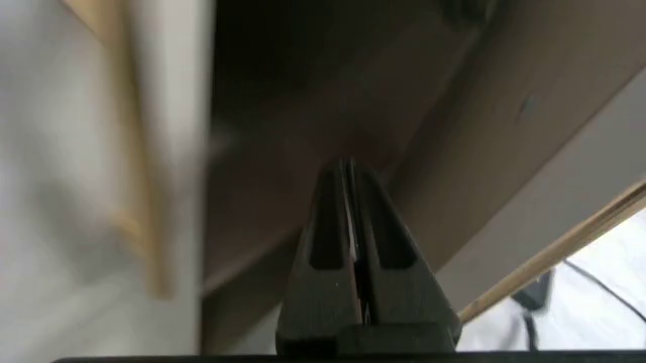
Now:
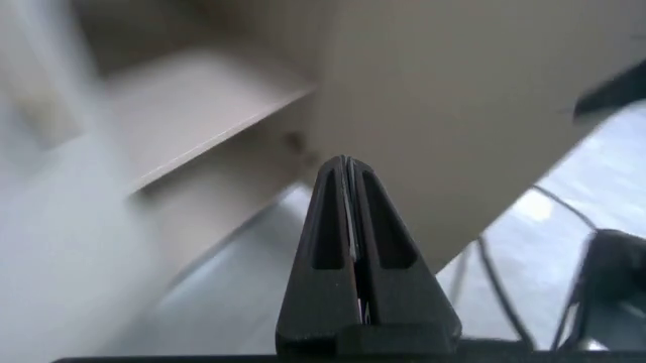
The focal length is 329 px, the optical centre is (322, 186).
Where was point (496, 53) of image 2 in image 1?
out of view
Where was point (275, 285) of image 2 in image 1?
out of view
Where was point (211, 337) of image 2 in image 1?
out of view
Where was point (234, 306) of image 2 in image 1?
out of view
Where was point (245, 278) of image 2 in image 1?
out of view
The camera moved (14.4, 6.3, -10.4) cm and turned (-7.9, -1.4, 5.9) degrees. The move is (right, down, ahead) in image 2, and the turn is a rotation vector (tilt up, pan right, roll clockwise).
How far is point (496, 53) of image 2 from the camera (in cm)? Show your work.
In image 1: out of view, so can't triangulate
Depth ~ 45.9 cm
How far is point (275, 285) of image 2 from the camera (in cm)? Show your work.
In image 1: out of view, so can't triangulate
Depth ~ 82.5 cm
